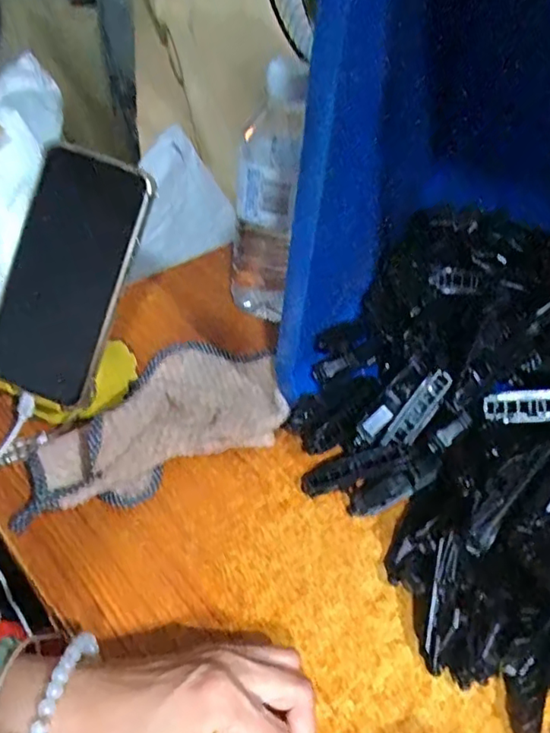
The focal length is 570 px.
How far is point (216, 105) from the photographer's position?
1.131m

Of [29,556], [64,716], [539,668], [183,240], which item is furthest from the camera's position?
[183,240]

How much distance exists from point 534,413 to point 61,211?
13.95 inches

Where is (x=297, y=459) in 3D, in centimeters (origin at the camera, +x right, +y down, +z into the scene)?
(1.7, 6.9, 42.4)

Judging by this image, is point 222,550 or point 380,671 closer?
point 380,671

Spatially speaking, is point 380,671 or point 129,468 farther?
point 129,468

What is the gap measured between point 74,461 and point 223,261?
26.5 cm

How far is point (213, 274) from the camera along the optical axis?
1.830 ft

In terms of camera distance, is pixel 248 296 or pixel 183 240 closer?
pixel 248 296

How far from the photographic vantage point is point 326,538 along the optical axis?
0.380m

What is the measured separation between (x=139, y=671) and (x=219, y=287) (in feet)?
1.182

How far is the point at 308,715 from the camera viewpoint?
283 millimetres

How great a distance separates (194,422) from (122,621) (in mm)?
130

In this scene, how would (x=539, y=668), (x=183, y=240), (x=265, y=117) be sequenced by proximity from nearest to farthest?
(x=539, y=668) < (x=265, y=117) < (x=183, y=240)

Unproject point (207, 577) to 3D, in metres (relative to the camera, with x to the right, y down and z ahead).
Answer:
(-0.042, 0.132, 0.354)

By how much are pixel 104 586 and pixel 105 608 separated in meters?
0.013

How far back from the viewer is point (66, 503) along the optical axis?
1.217 feet

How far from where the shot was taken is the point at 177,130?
0.810 meters

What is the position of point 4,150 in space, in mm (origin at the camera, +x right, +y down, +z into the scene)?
(-378, -302, 794)

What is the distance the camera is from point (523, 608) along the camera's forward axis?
1.068 ft

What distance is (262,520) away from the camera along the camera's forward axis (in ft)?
1.268

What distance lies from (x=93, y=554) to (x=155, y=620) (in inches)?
2.31

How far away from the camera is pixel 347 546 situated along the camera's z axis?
0.378 m
